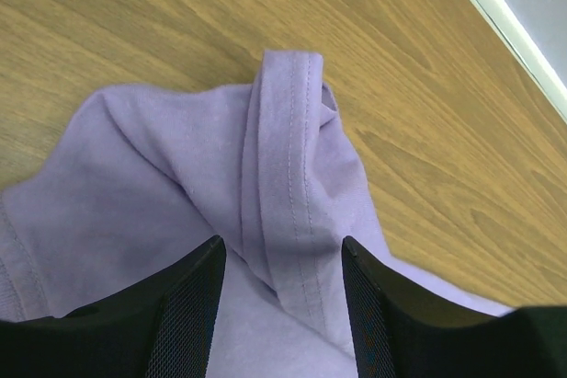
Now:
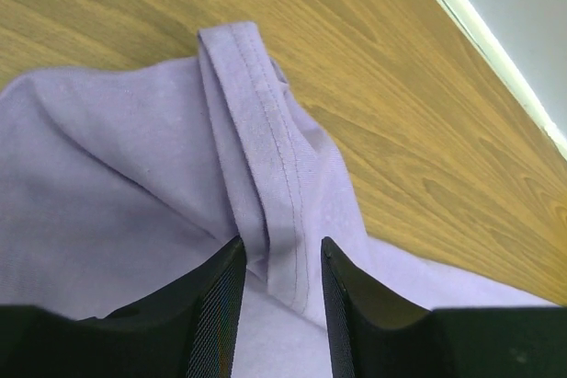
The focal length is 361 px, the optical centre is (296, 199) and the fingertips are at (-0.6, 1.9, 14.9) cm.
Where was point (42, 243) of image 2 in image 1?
[105, 254]
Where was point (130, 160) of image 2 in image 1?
[180, 179]
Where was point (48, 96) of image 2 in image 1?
[117, 111]
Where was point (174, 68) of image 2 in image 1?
[231, 93]
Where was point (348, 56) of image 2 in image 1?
[402, 83]
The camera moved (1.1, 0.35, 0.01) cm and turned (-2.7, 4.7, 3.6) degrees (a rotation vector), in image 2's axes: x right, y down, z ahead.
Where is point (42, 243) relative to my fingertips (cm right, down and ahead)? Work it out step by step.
Same point in image 1: (105, 254)
Lens distortion: small, but there's too little parallax to triangulate reliably
Estimated depth ≈ 13.7 cm
Right of the camera ≈ -9.8 cm
Down from the camera ≈ 1.7 cm
From the fingertips = (right, down, depth) - fingertips = (-9.8, 1.7, 13.7) - (-0.6, 1.9, 14.9) = (-9.2, -0.2, -1.2) cm
Between the fingers? no
